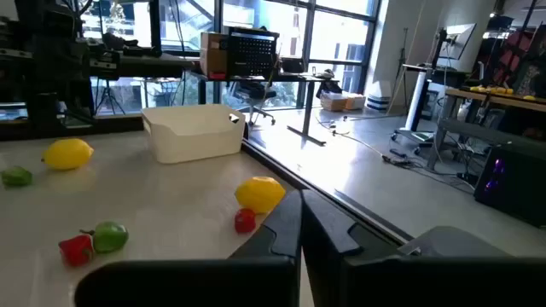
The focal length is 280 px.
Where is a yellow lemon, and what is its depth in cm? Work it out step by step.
Location: (66, 154)
Edges: (68, 139), (68, 169)
Apparent size = 169 − 139 = 30 px
True size ≈ 5.1 cm
Depth = focal length × true size / apparent size = 280 × 5.1 / 30 = 47.6 cm
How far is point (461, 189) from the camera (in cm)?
254.9
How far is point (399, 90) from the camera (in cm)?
560.4
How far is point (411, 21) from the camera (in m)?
5.471
